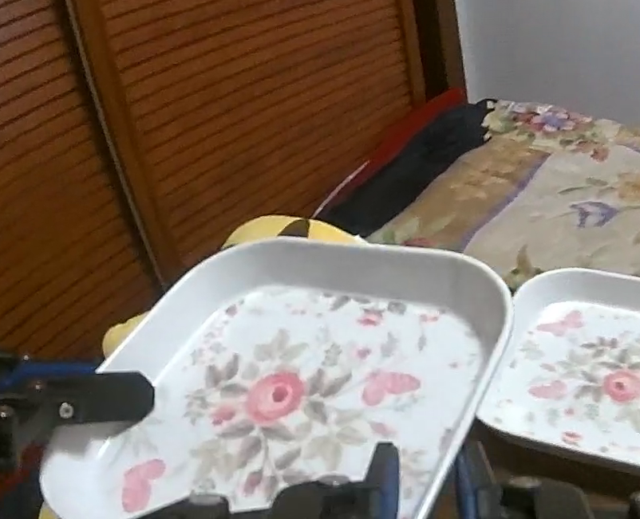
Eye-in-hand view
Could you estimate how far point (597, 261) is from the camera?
847 millimetres
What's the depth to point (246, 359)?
211 millimetres
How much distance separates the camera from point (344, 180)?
1170 millimetres
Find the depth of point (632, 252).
843 millimetres
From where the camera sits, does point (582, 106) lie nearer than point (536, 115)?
no
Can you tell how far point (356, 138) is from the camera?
1180 millimetres
